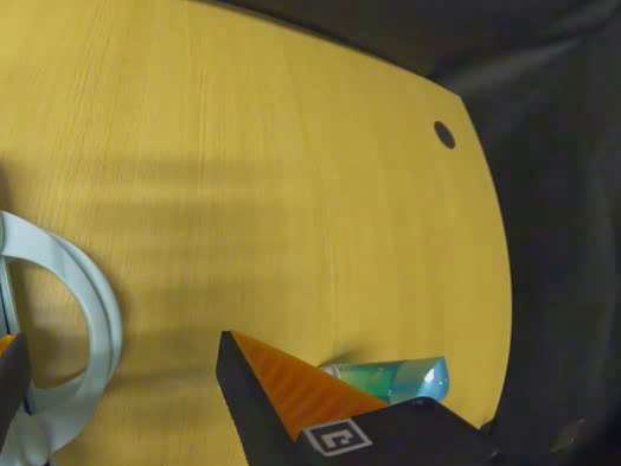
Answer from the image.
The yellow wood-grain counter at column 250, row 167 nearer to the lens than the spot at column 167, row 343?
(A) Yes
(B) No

(B)

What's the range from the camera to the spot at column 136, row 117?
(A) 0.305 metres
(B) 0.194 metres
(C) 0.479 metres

(A)

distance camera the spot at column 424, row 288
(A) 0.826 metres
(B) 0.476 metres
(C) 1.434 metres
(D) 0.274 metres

(B)

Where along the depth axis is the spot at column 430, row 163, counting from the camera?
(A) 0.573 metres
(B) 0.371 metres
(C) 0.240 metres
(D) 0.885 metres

(A)

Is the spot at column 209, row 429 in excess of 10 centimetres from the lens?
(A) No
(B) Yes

(B)

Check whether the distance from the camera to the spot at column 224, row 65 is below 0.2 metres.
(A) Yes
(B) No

(B)

